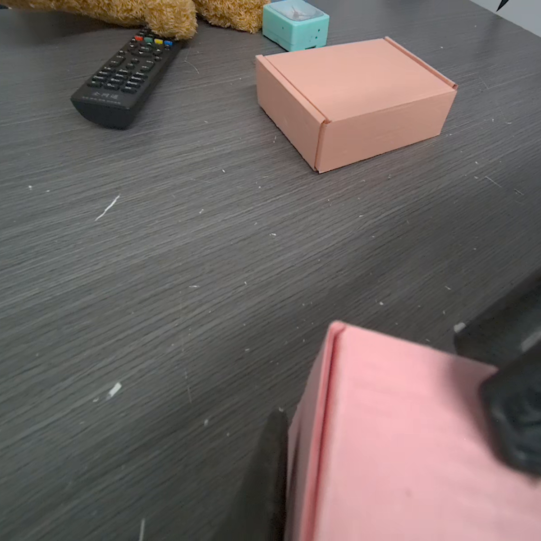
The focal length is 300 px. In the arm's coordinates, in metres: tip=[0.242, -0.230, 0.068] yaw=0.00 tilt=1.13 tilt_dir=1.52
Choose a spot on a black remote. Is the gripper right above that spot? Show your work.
Black remote: at (107, 100)
Going straight down, the gripper lands at: (298, 433)
Gap right in the image ≈ -0.144 m
Gap up in the image ≈ 0.216 m
Image right, in the arm's axes = (cos(yaw), sin(yaw)) = (cos(0.00), sin(0.00)) = (1.000, 0.000)
Image up, in the arm's axes = (-sin(yaw), cos(yaw)) = (0.000, 1.000)
Move = gap right * image right + gap up * image up = -0.144 * (1.000, 0.000) + 0.216 * (0.000, 1.000) = (-0.144, 0.216) m
Target = tip + move = (0.242, -0.230) + (-0.144, 0.216) = (0.098, -0.014) m
Distance to move = sqrt((-0.144)^2 + 0.216^2) = 0.260 m
Lined up (within 0.02 m)? 0.260 >= 0.02, so no
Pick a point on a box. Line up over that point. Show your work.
Box: at (357, 100)
Going straight down, the gripper lands at: (298, 433)
Gap right in the image ≈ 0.048 m
Gap up in the image ≈ 0.219 m
Image right, in the arm's axes = (cos(yaw), sin(yaw)) = (cos(0.00), sin(0.00)) = (1.000, 0.000)
Image up, in the arm's axes = (-sin(yaw), cos(yaw)) = (0.000, 1.000)
Move = gap right * image right + gap up * image up = 0.048 * (1.000, 0.000) + 0.219 * (0.000, 1.000) = (0.048, 0.219) m
Target = tip + move = (0.242, -0.230) + (0.048, 0.219) = (0.290, -0.011) m
Distance to move = sqrt(0.048^2 + 0.219^2) = 0.224 m
Lined up before moving (within 0.02 m)? 0.224 >= 0.02, so no
